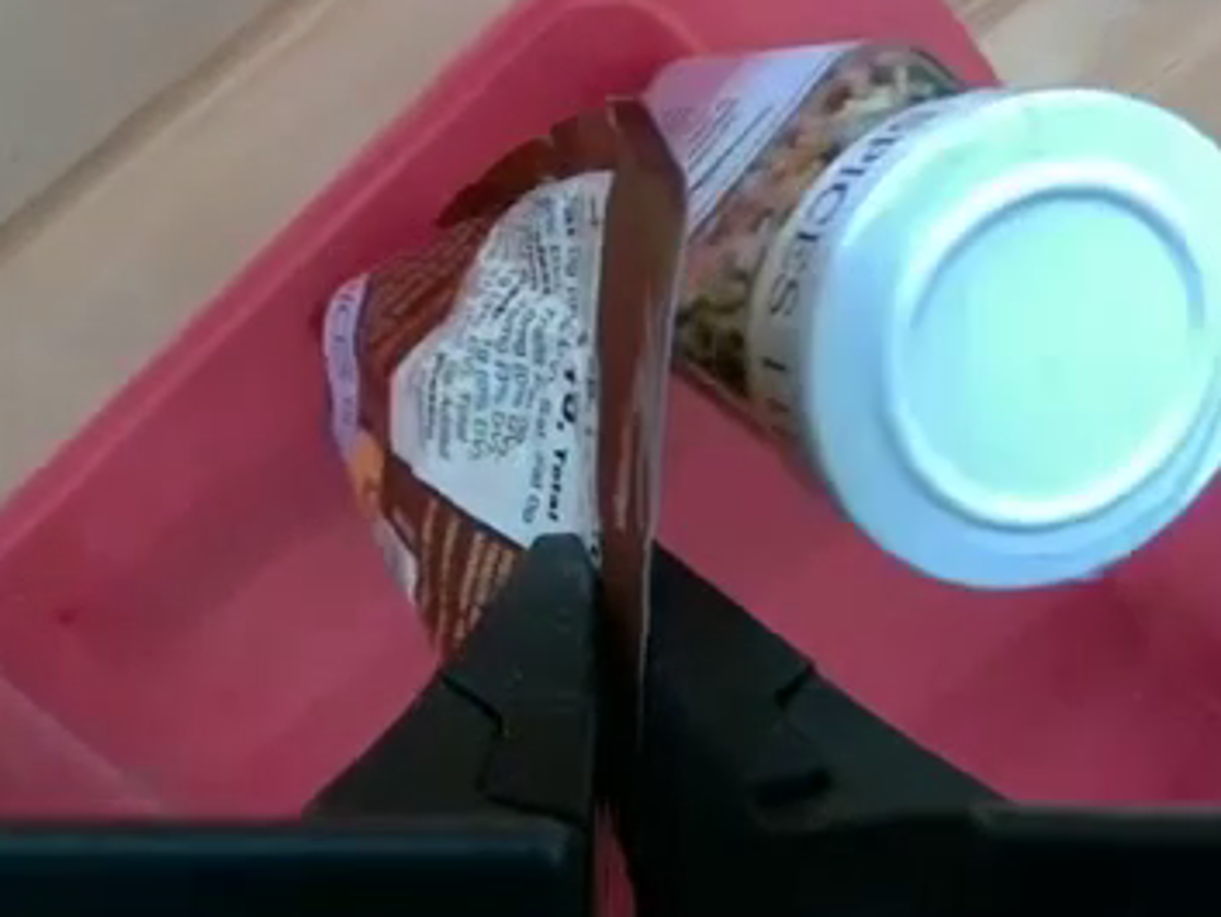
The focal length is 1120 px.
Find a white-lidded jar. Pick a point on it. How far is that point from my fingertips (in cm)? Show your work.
Where the fingertips would meet: at (580, 577), depth ~ 11.0 cm
White-lidded jar: at (1008, 333), depth ~ 9.3 cm
Ahead = object depth - fingertip depth = 9.3 - 11.0 = -1.7 cm
Right of the fingertips ~ 3.4 cm
Down from the fingertips ~ -2.3 cm
Total distance = sqrt(ahead**2 + right**2 + down**2) = sqrt((-1.7)**2 + 3.4**2 + (-2.3)**2) = 4.4 cm
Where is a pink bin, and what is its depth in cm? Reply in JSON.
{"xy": [157, 652], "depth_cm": 20.8}
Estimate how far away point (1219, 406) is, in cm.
9.8
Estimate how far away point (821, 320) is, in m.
0.091
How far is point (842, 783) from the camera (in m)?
0.060
